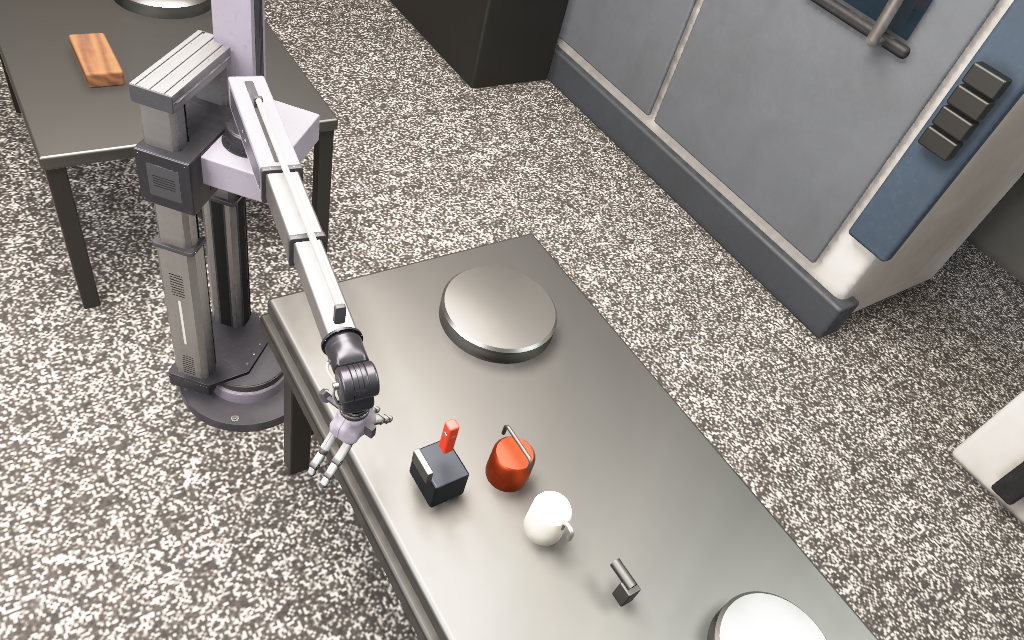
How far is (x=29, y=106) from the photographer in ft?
8.02

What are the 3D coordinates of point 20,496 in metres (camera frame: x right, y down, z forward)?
(-1.528, 0.549, 2.273)

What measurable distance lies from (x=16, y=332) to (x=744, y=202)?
10.792ft

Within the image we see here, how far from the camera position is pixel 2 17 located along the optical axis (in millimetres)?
2755

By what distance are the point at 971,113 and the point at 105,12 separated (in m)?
3.38

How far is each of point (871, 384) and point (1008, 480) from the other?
27.30 inches

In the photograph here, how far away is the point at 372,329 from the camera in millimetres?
1996

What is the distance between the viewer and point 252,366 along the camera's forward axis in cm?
261.0

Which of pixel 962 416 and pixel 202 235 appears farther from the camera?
pixel 962 416

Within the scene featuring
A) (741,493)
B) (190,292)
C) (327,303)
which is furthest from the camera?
(190,292)

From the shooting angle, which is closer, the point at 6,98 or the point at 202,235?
the point at 202,235

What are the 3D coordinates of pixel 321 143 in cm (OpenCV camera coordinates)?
(-74.0, -68.6, 284.2)

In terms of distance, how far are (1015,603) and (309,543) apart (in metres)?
2.67

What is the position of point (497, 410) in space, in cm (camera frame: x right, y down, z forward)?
(-3.8, 23.5, 190.3)

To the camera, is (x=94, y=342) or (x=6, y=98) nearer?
(x=94, y=342)

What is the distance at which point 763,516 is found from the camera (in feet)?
6.11

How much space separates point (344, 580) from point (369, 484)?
31.79 inches

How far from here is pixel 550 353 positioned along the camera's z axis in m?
2.08

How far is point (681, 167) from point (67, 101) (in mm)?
2938

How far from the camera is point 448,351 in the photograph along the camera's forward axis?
200.3cm

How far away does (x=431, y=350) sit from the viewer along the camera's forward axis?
6.535 feet

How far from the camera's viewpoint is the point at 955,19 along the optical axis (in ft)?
9.06

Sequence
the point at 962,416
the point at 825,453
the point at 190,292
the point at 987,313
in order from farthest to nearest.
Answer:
the point at 987,313, the point at 962,416, the point at 825,453, the point at 190,292
